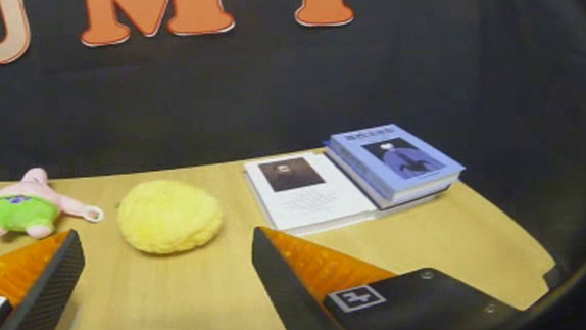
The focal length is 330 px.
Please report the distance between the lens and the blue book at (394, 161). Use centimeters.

63.3 cm.

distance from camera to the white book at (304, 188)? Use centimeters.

64.9 cm.

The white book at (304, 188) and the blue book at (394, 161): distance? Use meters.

0.184 m.

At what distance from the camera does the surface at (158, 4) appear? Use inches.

22.9 in.

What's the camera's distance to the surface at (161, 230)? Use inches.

16.6 in.

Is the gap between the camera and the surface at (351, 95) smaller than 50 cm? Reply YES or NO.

NO.

